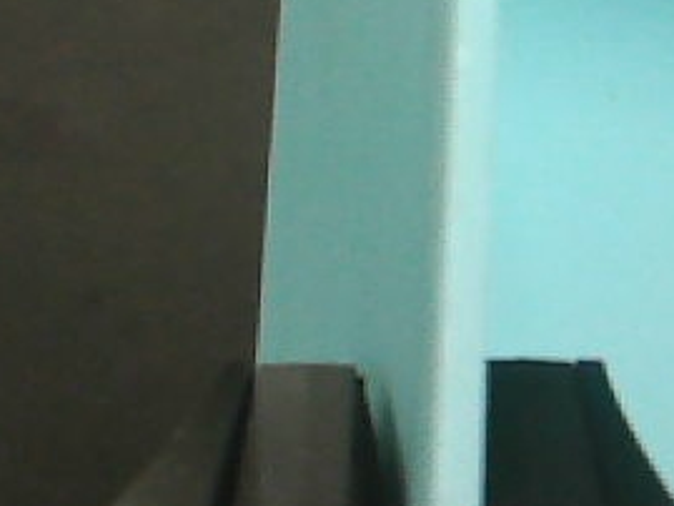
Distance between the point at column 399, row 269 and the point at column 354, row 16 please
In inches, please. 1.4 in.
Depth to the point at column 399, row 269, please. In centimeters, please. 11.6 cm.
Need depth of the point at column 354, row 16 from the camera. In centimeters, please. 13.9 cm.
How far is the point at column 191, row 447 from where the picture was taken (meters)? 0.102 m.
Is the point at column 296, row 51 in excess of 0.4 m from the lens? No.
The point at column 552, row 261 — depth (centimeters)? 21.1 cm.
